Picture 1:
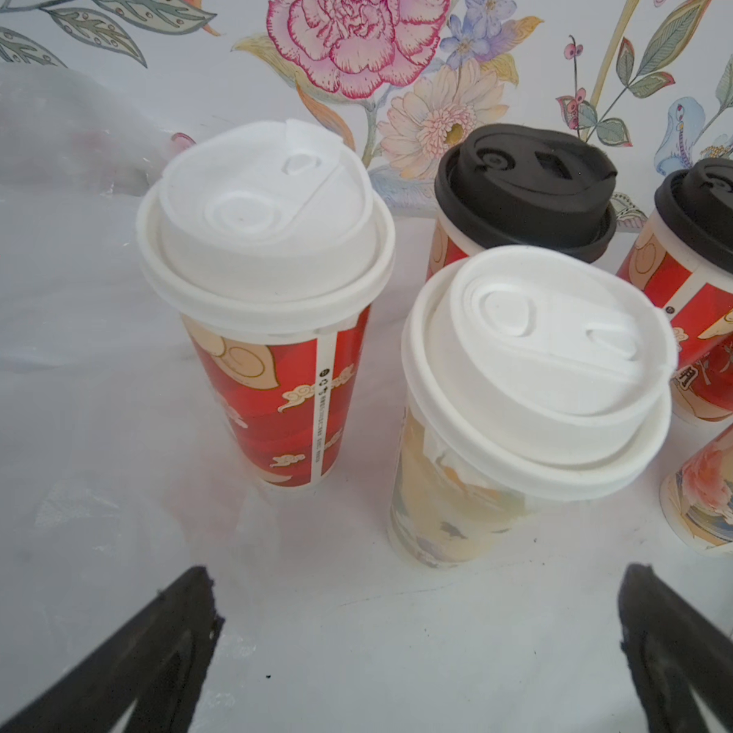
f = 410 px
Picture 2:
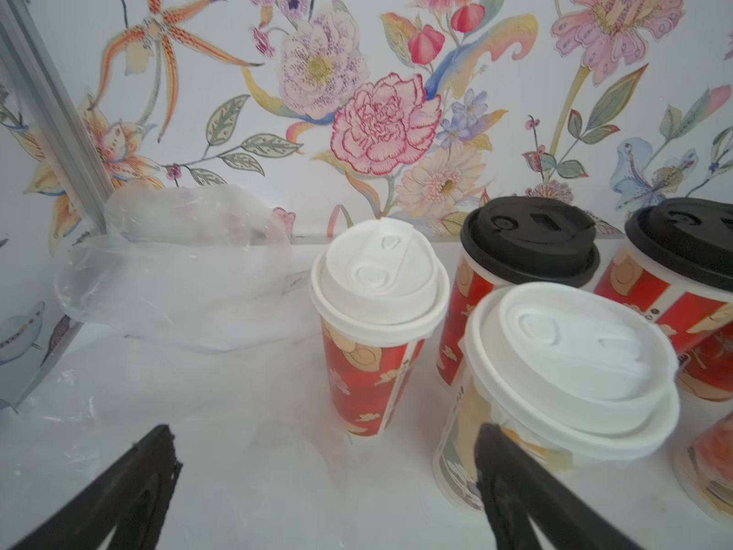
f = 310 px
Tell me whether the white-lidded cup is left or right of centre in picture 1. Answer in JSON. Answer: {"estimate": "right"}
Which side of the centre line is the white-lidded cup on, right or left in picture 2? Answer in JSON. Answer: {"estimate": "right"}
